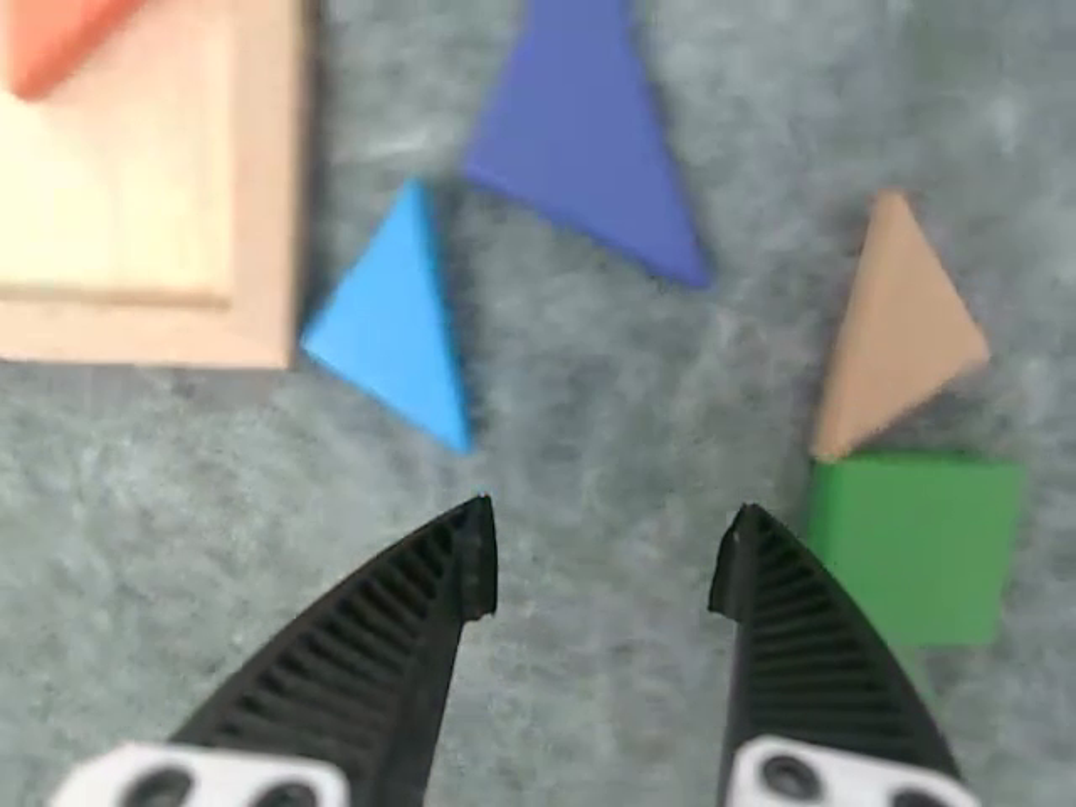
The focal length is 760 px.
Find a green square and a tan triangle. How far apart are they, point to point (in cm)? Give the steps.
Green square: pixel (912, 543), depth ≈ 13.7 cm
Tan triangle: pixel (891, 328), depth ≈ 13.3 cm
Gap in the image plane ≈ 3.8 cm
Depth gap = 13.7 - 13.3 = 0.4 cm
Straight-line distance = sqrt(gap in the image plane^2 + depth gap^2) = sqrt(3.8^2 + 0.4^2) = 3.8 cm
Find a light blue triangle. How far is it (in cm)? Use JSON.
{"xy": [394, 318], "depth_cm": 12.9}
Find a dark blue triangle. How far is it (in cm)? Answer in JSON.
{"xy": [584, 140], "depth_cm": 12.6}
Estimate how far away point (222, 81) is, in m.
0.129
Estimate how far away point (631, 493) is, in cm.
14.3
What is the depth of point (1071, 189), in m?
0.136
